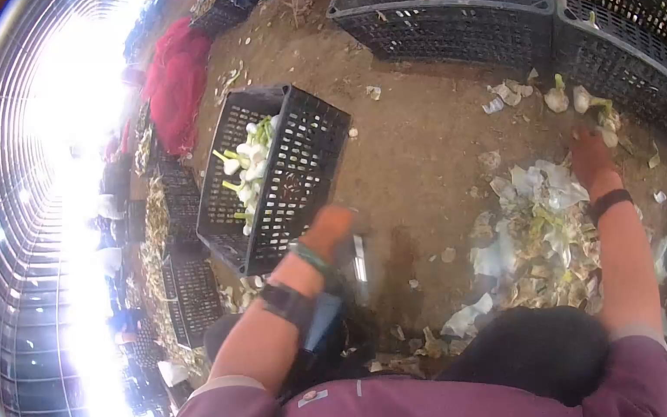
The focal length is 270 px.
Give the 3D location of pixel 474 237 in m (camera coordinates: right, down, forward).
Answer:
(0.284, 0.056, 0.485)

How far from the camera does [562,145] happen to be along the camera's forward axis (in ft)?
1.214

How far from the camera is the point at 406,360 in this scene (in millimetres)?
546

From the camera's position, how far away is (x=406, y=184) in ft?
1.933

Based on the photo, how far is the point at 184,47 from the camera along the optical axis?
4.829ft

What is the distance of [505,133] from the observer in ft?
1.455

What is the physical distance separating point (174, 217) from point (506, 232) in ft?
4.187

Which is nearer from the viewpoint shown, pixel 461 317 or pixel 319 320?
pixel 319 320

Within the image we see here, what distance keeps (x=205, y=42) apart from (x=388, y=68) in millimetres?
1536

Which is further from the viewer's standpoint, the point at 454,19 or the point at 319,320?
the point at 454,19

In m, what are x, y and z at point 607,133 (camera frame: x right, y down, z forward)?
(0.498, -0.156, 0.278)

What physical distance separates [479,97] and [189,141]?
1600 millimetres

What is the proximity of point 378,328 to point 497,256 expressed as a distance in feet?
1.152

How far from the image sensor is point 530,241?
0.389m

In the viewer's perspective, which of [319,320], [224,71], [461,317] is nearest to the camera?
[319,320]

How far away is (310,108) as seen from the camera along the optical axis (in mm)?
575

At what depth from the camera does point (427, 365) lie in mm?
509

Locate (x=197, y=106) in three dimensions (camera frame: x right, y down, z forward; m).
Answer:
(-0.870, -0.646, 1.447)

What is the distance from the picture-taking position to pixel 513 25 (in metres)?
0.286

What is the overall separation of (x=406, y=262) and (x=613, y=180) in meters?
0.469

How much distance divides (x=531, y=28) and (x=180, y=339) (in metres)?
1.795

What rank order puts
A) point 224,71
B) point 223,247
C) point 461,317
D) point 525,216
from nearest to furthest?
point 525,216, point 461,317, point 223,247, point 224,71
